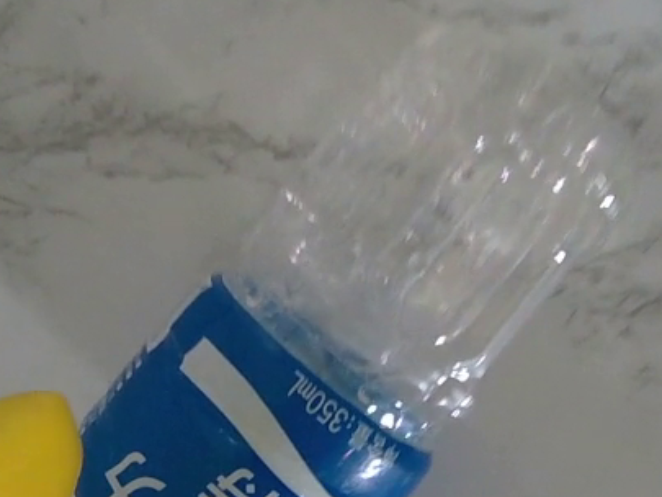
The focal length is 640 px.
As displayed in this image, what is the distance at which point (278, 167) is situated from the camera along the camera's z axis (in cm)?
18.0

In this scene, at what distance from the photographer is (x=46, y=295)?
18.1 cm

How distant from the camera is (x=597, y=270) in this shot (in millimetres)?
172

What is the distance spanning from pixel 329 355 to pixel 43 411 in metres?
0.046

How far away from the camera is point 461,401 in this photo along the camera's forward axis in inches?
6.77

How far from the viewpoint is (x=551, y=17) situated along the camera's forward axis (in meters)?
0.178

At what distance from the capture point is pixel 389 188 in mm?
177

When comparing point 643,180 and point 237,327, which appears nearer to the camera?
point 237,327

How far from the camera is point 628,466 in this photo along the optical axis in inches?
6.61

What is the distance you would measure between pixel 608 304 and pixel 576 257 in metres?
0.016

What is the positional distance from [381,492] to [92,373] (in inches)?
3.76

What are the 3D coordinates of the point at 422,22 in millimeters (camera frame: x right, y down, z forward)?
(26, -65, 180)

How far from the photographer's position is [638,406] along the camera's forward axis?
0.169 meters

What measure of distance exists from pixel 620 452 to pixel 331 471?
9.9 cm

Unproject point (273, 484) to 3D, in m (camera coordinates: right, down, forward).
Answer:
(-0.009, 0.040, 0.110)

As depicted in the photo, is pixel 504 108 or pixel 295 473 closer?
pixel 295 473

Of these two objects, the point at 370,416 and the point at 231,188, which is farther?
the point at 231,188
